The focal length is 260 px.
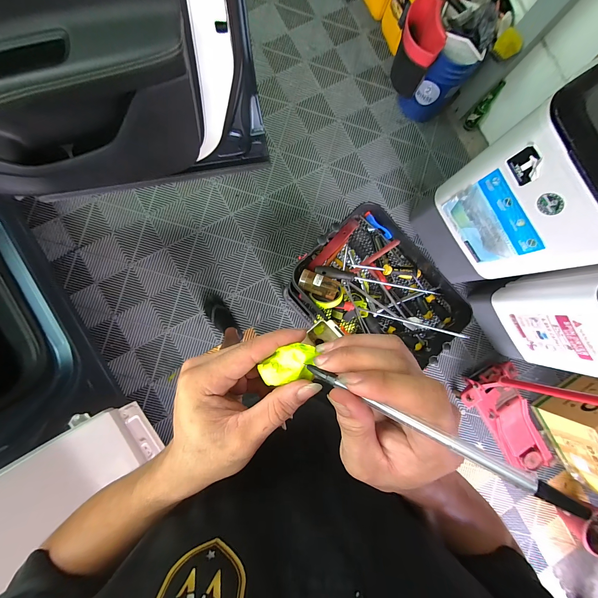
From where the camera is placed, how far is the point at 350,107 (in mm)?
1465

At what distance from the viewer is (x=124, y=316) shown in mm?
1358

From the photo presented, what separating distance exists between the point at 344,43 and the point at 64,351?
2.034 meters

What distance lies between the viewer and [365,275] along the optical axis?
731 mm

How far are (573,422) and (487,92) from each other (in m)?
1.719

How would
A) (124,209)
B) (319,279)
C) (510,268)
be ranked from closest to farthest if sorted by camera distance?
(319,279) < (510,268) < (124,209)

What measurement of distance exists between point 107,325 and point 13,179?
0.739 metres

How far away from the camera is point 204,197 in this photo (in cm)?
139.3

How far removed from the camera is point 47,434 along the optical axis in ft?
2.309

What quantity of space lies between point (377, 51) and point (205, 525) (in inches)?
82.01

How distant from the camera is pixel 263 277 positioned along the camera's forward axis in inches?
55.56

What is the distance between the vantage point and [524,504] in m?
1.504

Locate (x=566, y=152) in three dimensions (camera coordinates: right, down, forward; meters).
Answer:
(0.680, -0.374, 0.658)

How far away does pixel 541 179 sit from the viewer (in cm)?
74.8

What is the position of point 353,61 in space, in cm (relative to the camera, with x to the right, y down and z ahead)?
(30.7, -134.5, 146.2)

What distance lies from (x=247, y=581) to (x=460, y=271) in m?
1.466

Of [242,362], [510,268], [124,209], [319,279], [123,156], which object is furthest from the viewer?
[124,209]

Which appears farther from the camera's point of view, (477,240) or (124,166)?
(477,240)

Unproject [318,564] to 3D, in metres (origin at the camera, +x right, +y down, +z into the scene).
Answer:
(0.014, 0.185, 0.180)

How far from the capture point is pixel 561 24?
1054 millimetres

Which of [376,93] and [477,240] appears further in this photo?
[376,93]

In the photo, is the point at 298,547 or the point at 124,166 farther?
the point at 124,166

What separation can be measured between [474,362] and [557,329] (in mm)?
493
